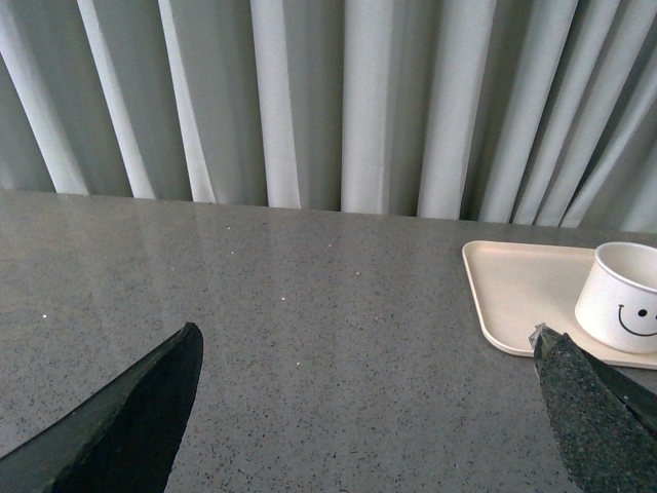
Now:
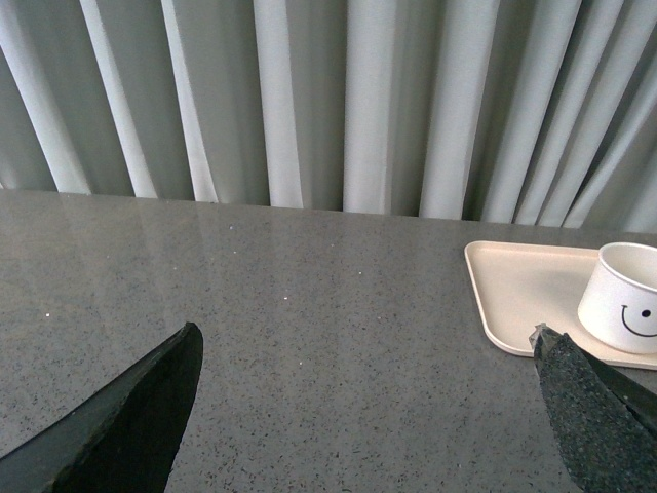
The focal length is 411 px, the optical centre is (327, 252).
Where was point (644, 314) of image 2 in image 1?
[640, 314]
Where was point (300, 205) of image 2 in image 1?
[298, 206]
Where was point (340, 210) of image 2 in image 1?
[338, 210]
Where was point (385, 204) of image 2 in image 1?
[383, 204]
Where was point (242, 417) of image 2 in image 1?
[240, 418]
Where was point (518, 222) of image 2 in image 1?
[516, 221]
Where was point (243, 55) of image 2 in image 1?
[241, 56]
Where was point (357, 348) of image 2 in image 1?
[355, 348]
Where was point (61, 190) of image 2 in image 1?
[59, 191]
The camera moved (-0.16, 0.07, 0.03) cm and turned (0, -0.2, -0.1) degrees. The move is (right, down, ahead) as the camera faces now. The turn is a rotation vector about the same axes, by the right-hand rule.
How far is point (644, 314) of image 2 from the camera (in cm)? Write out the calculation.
Match in image 1: (640, 314)
Lens distortion: small
Corrected for the turn = (640, 314) rotated by (0, 0.2, 0.1) degrees = (642, 315)
Shift in x = 642 - 644 = -2 px, too small to triangulate
Depth ≈ 38.9 cm
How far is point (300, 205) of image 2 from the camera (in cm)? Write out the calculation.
Match in image 1: (298, 206)
Lens distortion: small
Corrected for the turn = (298, 206) rotated by (0, 0.2, 0.1) degrees = (300, 206)
Shift in y = 206 - 205 = 1 px, too small to triangulate
Depth ≈ 71.9 cm
